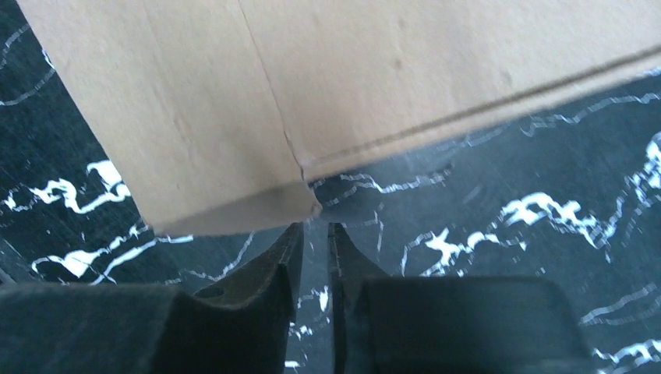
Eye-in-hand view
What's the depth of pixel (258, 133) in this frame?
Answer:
108 mm.
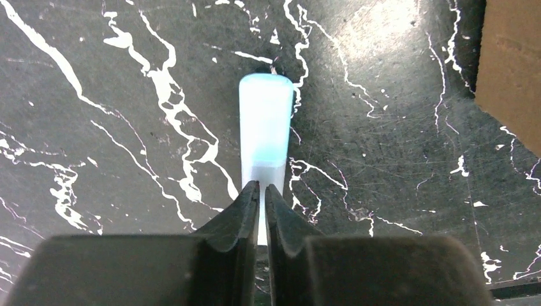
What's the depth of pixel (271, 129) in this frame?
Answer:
127 mm.
